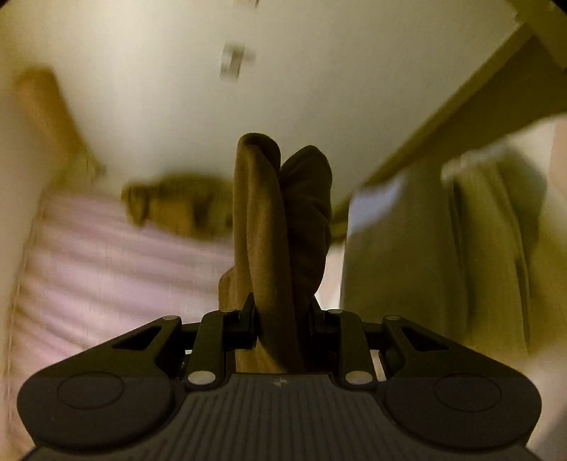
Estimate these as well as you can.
> In terms of distance to the camera, which is greater: the spot at (178, 203) or the spot at (128, 85)?
The spot at (178, 203).
> What's the distance between the spot at (128, 85) and the spot at (202, 302)?
About 154.9 cm.
> How far away from the viewer does the spot at (202, 302) sit?
About 186.6 cm.
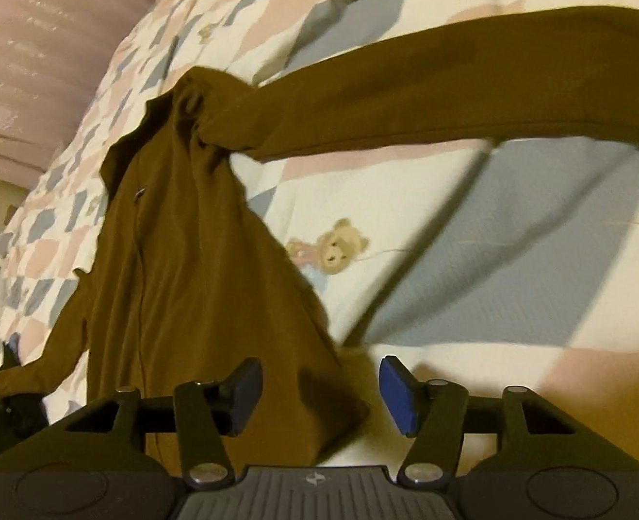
> In terms of distance to the camera, which is greater: the spot at (533, 343) or the spot at (112, 62)?
The spot at (112, 62).
> What's the distance between the spot at (168, 298) and the spot at (112, 62)?
About 105.3 cm.
> How far away from the viewer does the spot at (542, 213) sit?
About 15.0 cm.
